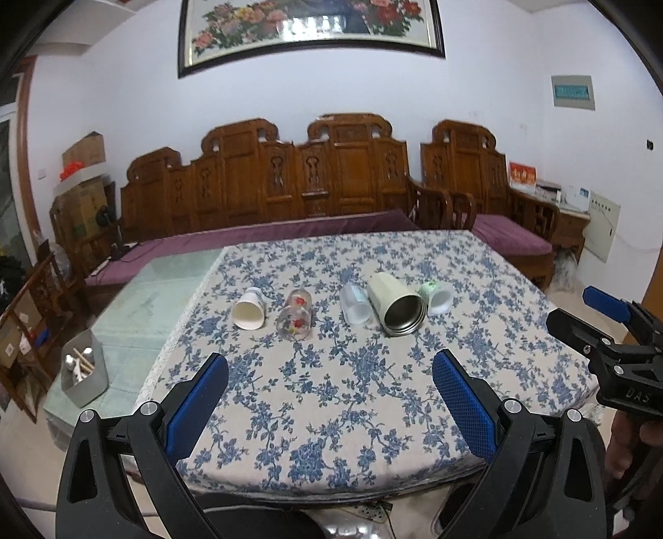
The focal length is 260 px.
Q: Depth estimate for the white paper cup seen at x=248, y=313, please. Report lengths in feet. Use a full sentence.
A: The white paper cup seen at x=248, y=313 has a depth from the camera of 1.7 ft.
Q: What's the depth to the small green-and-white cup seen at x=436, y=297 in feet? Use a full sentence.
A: The estimated depth of the small green-and-white cup seen at x=436, y=297 from the camera is 1.7 ft.
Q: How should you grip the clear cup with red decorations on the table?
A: Close your jaws gently around its sides so that it doesn't crack or slip.
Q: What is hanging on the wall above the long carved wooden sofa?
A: A framed picture of flowers
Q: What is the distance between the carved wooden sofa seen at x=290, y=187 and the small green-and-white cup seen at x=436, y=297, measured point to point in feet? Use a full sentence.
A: The 3D distance between the carved wooden sofa seen at x=290, y=187 and the small green-and-white cup seen at x=436, y=297 comes to 4.1 ft.
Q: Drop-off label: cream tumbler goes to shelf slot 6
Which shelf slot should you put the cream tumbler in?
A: Shelf slot 6
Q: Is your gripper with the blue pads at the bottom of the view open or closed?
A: Your gripper is open, with its two blue pads spread wide apart.
